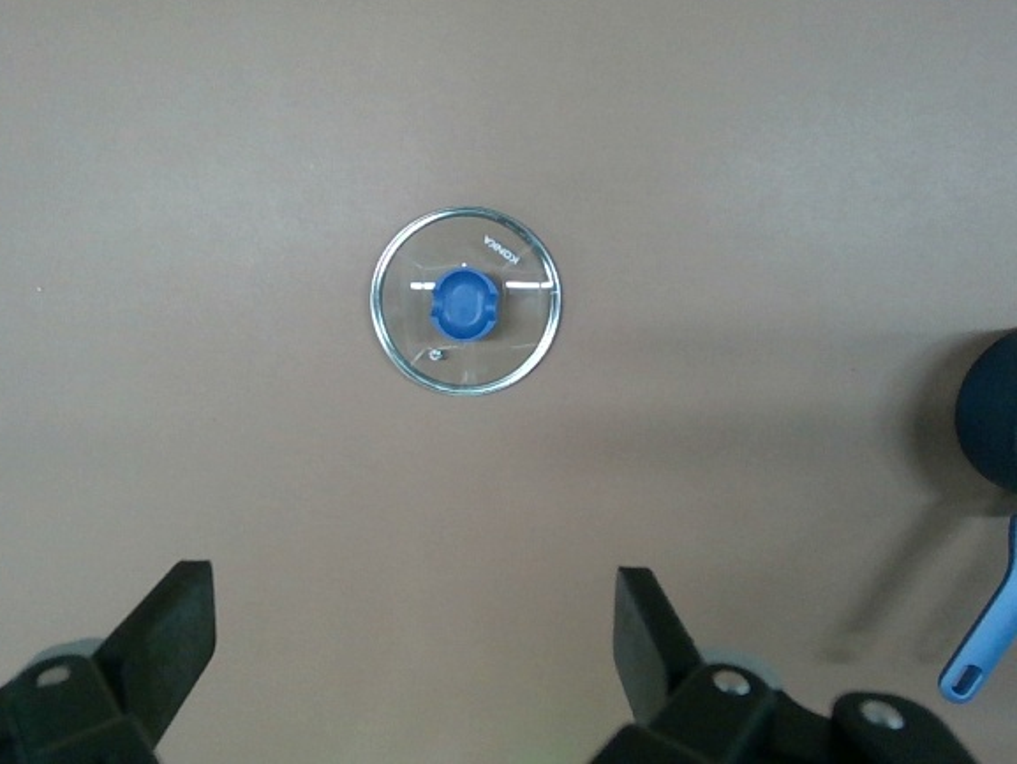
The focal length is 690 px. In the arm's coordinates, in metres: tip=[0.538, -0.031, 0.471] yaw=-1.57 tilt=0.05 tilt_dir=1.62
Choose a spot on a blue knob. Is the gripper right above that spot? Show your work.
Blue knob: at (466, 297)
Going straight down, the gripper lands at: (471, 368)
Offset right in the image ≈ -0.001 m
Offset up in the image ≈ 0.067 m
Image right, in the arm's axes = (cos(yaw), sin(yaw)) = (cos(-1.57), sin(-1.57)) = (0.001, -1.000)
Image up, in the arm's axes = (-sin(yaw), cos(yaw)) = (1.000, 0.001)
Move = offset right × image right + offset up × image up = -0.001 × (0.001, -1.000) + 0.067 × (1.000, 0.001) = (0.067, 0.001) m
New position = tip + move = (0.538, -0.031) + (0.067, 0.001) = (0.605, -0.030) m
Length of the move = √(0.067² + 0.001²) = 0.067 m
Lined up (within 0.02 m)? 0.067 ≥ 0.02, so no
